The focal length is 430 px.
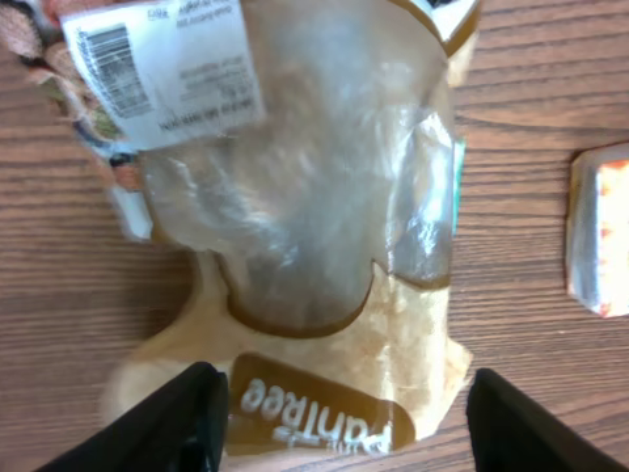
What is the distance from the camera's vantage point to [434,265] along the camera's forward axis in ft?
0.43

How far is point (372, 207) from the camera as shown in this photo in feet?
0.44

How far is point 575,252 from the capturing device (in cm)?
19.3

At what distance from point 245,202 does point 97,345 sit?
0.12 m

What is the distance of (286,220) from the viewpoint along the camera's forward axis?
150 mm

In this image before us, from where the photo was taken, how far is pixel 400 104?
123mm

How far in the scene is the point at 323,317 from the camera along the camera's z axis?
0.509ft

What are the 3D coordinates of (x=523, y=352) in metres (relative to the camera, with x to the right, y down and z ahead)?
(0.114, 0.063, 0.223)

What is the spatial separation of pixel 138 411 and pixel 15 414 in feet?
0.65

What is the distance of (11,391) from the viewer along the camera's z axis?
0.21 m

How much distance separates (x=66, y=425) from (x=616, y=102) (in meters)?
0.30

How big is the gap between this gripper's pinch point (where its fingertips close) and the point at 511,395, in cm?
3.6

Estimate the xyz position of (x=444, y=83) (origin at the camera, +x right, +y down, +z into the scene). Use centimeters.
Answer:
(3.9, -4.5, 12.3)

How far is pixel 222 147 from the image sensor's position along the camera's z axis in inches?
5.55

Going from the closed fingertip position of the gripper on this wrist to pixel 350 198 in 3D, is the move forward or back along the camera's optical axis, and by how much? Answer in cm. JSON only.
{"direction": "forward", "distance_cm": 4.1}

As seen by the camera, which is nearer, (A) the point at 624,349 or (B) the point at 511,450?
(B) the point at 511,450

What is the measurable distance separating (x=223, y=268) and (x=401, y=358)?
0.263 ft

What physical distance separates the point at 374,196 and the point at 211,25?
2.72 inches

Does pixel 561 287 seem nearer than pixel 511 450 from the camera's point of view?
No

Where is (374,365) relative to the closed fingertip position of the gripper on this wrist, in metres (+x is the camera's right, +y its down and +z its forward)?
(0.015, 0.010, 0.050)

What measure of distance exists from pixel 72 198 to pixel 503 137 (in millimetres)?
185

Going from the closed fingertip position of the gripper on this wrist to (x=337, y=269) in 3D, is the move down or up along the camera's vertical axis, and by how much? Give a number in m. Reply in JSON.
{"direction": "up", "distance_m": 0.022}

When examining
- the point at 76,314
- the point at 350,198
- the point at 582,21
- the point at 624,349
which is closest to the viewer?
the point at 350,198

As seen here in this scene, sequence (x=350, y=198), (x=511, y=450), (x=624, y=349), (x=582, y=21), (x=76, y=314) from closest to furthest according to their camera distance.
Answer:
(x=511, y=450)
(x=350, y=198)
(x=582, y=21)
(x=76, y=314)
(x=624, y=349)

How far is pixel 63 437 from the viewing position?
0.737 ft

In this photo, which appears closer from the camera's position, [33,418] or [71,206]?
[71,206]

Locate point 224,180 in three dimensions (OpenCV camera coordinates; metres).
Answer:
(-0.030, -0.019, 0.147)
